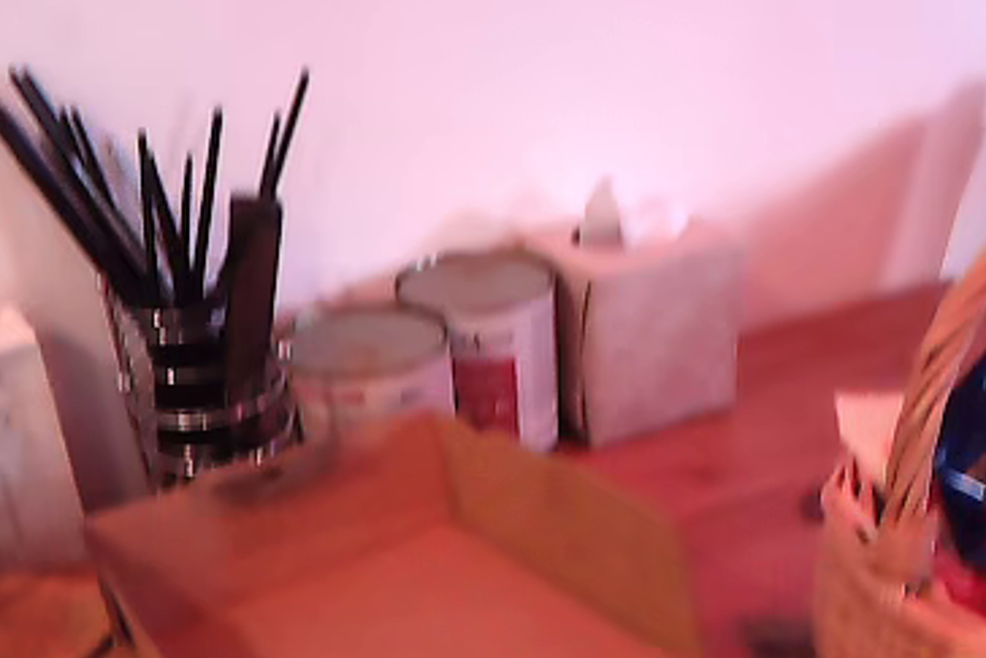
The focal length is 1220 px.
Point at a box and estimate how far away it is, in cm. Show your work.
Location: (651, 310)
Endpoints: (558, 340), (739, 302)
Apparent size = √((739 - 558)² + (340 - 302)²) = 185 px
Actual size ≈ 12.0 cm
Distance from the camera = focal length × actual size / apparent size = 1220 × 12.0 / 185 = 79.1 cm
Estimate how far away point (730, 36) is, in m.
0.82
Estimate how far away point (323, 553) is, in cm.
62.1
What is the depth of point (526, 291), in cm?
74.2
